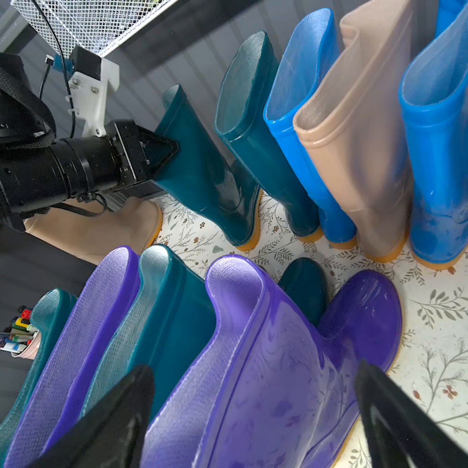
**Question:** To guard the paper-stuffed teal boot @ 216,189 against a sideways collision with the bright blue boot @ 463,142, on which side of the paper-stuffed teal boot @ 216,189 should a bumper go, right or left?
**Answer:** right

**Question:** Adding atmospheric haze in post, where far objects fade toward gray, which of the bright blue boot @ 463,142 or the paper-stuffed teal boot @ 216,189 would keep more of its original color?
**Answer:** the bright blue boot

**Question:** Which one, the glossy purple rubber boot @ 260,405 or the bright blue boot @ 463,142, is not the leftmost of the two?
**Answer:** the bright blue boot

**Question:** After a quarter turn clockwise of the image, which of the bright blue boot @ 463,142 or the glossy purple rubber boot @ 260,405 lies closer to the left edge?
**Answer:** the glossy purple rubber boot

